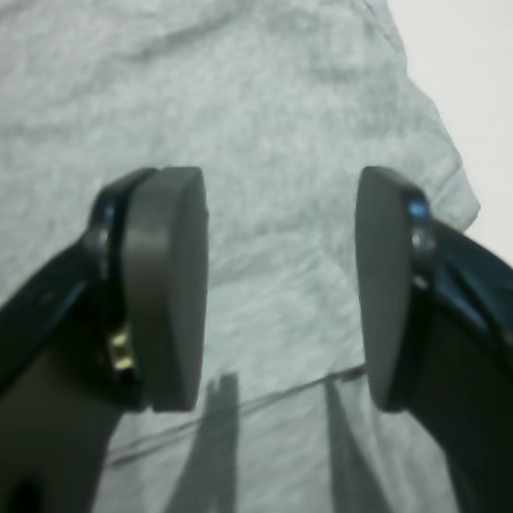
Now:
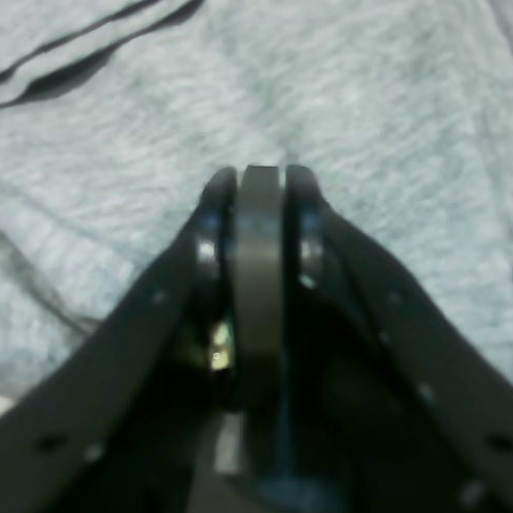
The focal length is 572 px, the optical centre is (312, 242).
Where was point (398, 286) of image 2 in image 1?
on the gripper
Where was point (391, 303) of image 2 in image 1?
on the gripper
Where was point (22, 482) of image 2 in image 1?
on the gripper
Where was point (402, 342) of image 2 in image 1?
on the gripper
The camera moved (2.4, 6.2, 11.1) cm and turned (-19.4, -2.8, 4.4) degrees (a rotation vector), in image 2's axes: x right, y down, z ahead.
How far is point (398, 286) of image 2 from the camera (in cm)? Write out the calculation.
Match in image 1: it moves with the camera, so can't triangulate
Depth by eye: about 8.5 cm
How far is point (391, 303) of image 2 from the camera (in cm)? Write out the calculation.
Match in image 1: it moves with the camera, so can't triangulate
Depth by eye: about 8.1 cm
